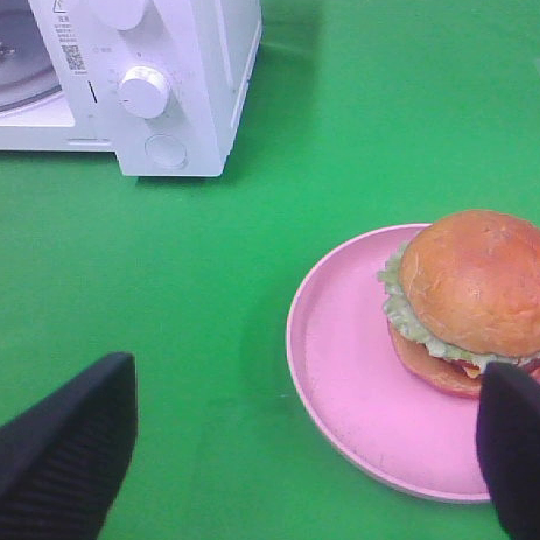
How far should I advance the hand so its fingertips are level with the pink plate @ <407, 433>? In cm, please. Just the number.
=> 19.2
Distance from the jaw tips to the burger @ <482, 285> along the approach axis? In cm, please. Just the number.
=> 18.3
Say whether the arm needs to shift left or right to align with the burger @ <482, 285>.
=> right
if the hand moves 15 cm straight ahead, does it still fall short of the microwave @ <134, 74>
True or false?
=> True.
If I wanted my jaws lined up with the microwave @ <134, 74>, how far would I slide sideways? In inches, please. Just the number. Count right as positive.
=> -5.2
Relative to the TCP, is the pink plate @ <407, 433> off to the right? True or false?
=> True.
